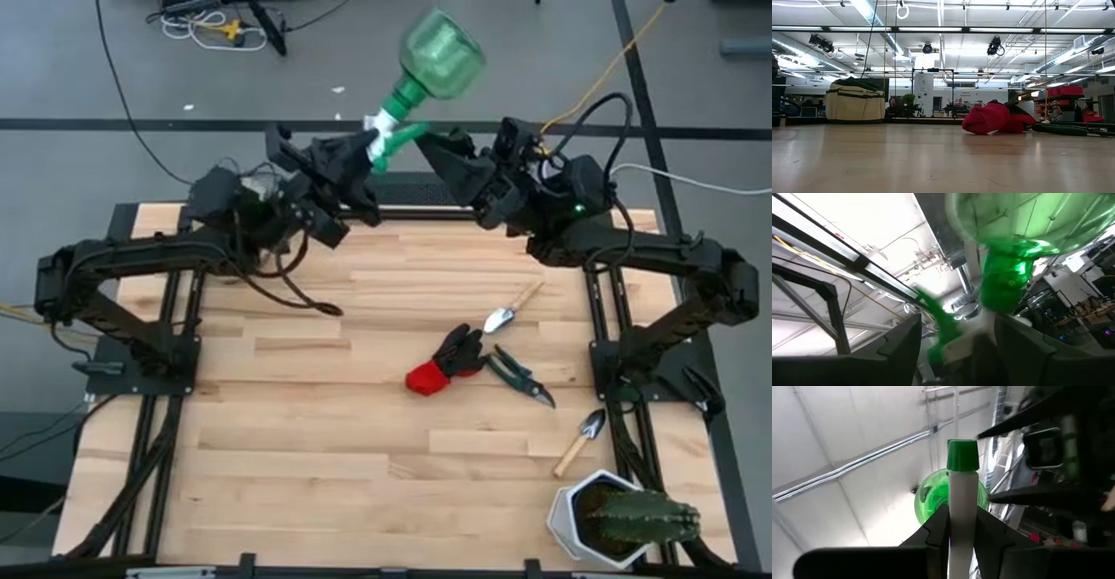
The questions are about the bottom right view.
Set the gripper width for the green nozzle at column 962, row 455: how wide is it?

Just about 15 mm.

What depth does the camera see the green nozzle at column 962, row 455 at?

Around 83 mm.

